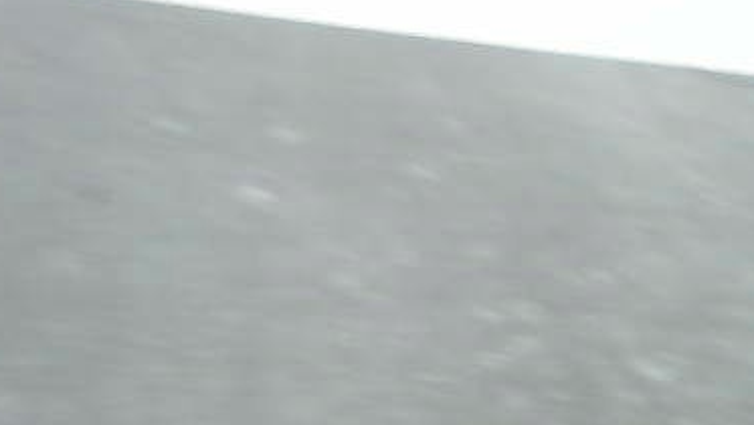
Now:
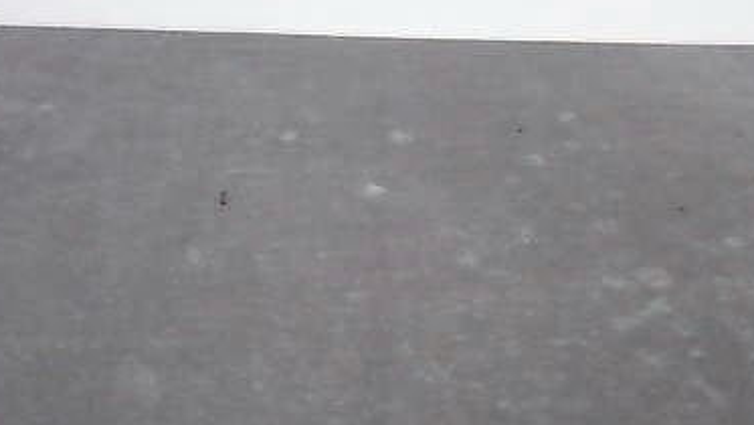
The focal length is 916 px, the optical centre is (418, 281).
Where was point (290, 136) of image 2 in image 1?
[171, 126]
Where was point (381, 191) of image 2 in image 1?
[263, 196]
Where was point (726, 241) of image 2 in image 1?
[596, 276]
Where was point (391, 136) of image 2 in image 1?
[277, 134]
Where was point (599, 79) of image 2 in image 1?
[490, 87]
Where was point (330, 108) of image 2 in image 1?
[217, 96]
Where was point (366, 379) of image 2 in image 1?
[237, 411]
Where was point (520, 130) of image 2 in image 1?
[409, 138]
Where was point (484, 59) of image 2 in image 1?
[378, 53]
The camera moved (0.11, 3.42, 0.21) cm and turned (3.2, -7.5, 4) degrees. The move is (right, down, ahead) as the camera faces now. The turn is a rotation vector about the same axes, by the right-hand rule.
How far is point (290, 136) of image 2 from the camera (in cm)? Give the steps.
Same point in image 1: (171, 126)
Lens distortion: small
Corrected for the turn = (171, 126) rotated by (-3.2, 7.5, -4) degrees = (289, 194)
Shift in y = 194 - 136 = 58 px
Pixels from centre = 194 - 281 = -87 px
Depth = (focal length * move down - pixels from centre * move ahead) / shift = (916 * 3.42 - (-87) * 0.21) / 58 = (3132.72 - (-18.27)) / 58 = 3150.99 / 58 = 54.3 cm
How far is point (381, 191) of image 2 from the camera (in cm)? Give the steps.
Same point in image 1: (263, 196)
Lens distortion: small
Corrected for the turn = (263, 196) rotated by (-3.2, 7.5, -4) degrees = (381, 255)
Shift in y = 255 - 191 = 64 px
Pixels from centre = 255 - 281 = -26 px
Depth = (focal length * move down - pixels from centre * move ahead) / shift = (916 * 3.42 - (-26) * 0.21) / 64 = (3132.72 - (-5.46)) / 64 = 3138.18 / 64 = 49.0 cm
